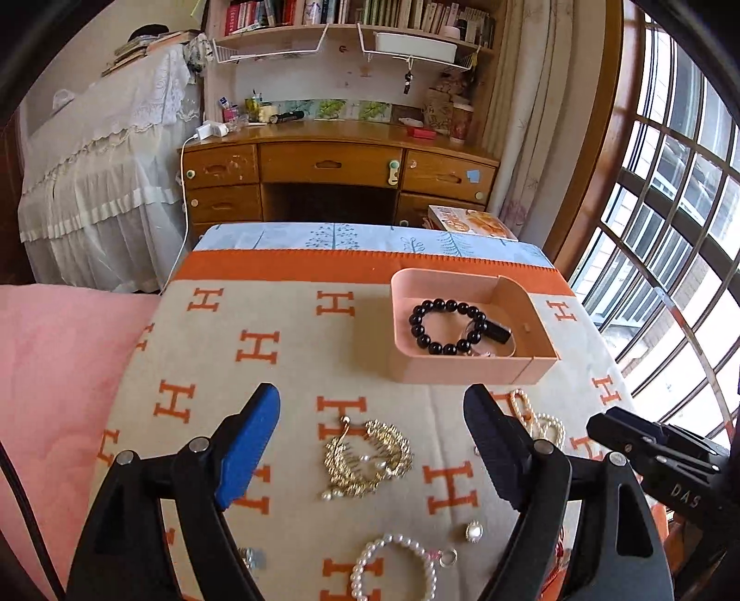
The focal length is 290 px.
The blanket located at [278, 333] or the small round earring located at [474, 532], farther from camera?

The blanket.

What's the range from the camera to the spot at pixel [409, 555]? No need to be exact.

16 cm.

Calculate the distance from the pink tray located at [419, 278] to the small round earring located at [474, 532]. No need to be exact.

28 cm.

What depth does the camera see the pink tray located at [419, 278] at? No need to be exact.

34 cm.

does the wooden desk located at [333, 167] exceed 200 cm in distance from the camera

No.

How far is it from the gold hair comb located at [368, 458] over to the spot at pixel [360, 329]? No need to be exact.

15 cm.

